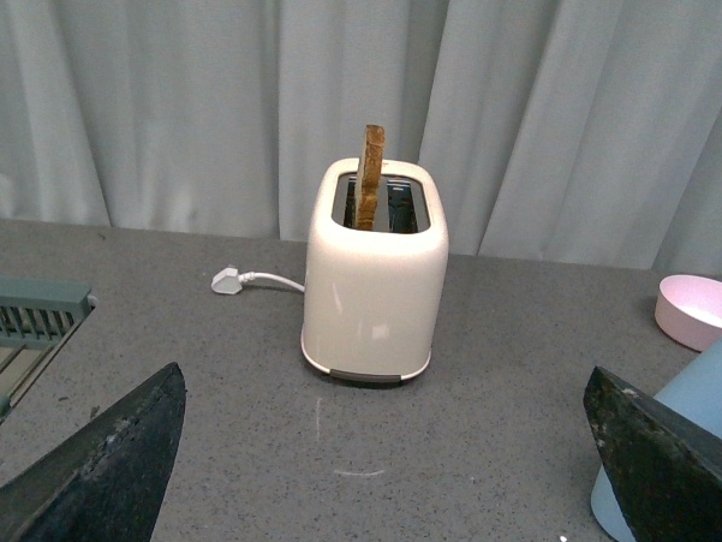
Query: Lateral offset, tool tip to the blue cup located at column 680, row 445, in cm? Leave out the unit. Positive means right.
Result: 4.4
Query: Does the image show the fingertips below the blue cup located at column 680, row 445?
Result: no
